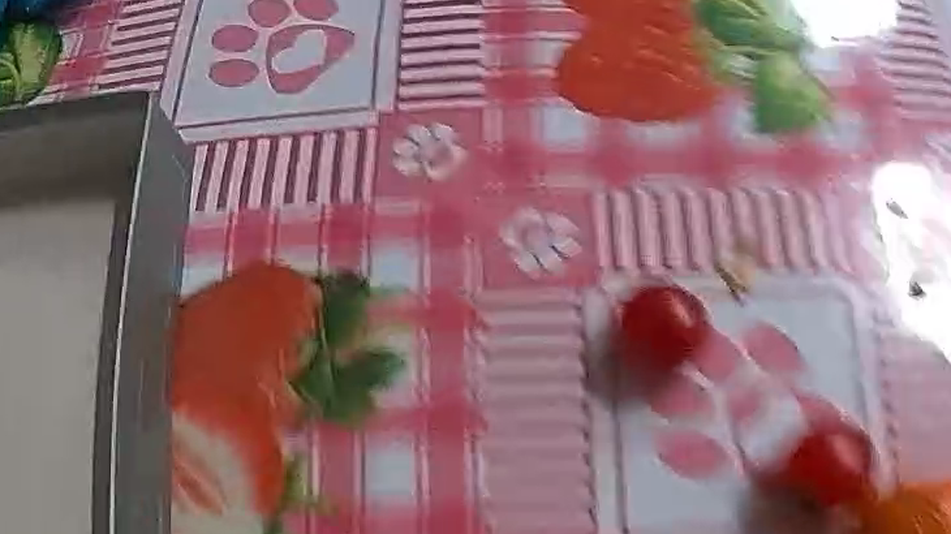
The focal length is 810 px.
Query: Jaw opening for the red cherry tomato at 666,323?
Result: The red cherry tomato at 666,323: about 2.3 cm.
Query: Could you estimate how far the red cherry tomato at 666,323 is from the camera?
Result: It's roughly 19.5 cm from the lens.
